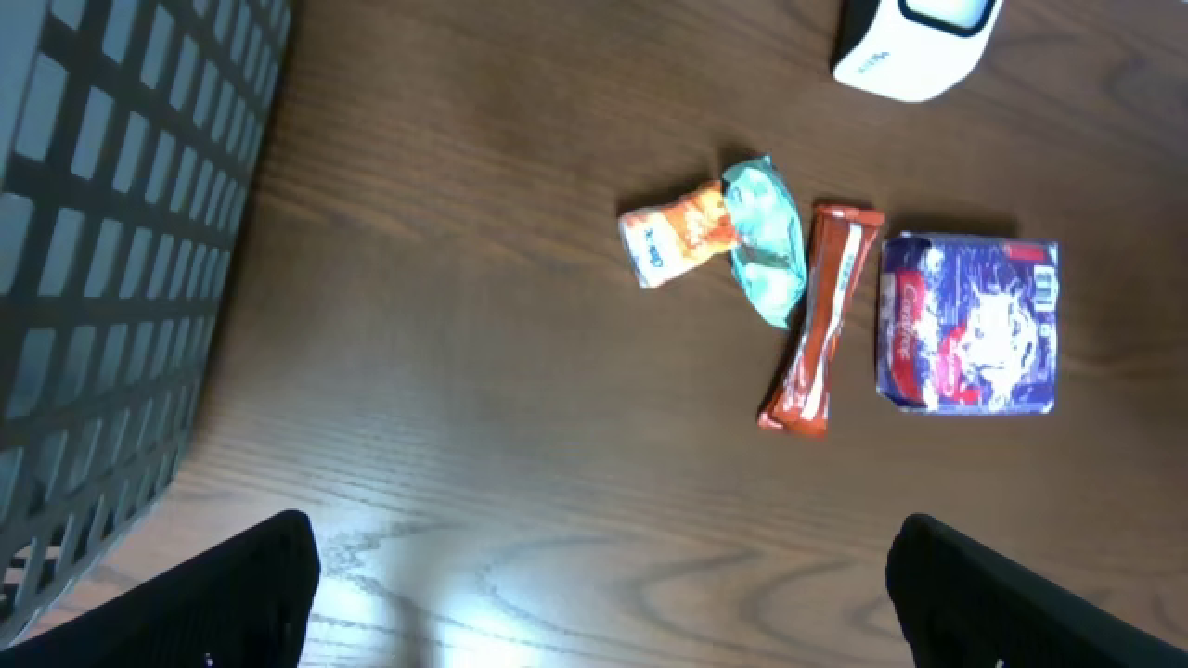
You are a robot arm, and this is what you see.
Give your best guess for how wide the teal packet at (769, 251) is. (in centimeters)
It's about 4.3 cm across.
